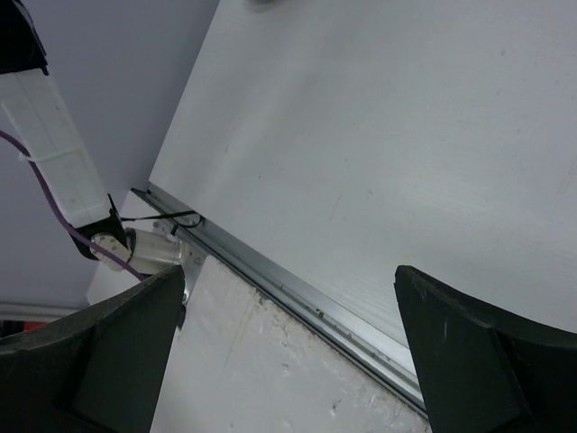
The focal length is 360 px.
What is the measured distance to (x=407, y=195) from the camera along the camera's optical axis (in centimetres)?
33.1

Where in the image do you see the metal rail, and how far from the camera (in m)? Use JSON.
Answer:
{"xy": [297, 293], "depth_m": 0.393}

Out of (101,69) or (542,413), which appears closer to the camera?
(542,413)

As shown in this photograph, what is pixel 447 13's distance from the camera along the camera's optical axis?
1.149ft

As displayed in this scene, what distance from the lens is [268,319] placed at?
406 mm

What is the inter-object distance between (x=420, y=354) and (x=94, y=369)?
10.0cm

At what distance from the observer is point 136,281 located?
0.66m

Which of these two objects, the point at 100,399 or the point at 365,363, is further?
the point at 365,363

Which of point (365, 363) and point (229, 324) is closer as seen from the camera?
point (365, 363)

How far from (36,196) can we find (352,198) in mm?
655

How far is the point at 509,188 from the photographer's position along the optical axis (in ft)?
0.89

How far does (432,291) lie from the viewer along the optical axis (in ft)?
0.36

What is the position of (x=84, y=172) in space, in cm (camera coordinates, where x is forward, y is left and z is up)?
(43.7, 25.9, 5.7)

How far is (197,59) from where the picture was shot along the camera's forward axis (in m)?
0.76

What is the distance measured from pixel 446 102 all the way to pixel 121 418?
34.1 centimetres

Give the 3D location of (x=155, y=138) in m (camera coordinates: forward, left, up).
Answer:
(0.800, 0.311, 0.182)

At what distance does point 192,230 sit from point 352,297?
332mm

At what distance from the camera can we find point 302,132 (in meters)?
0.46
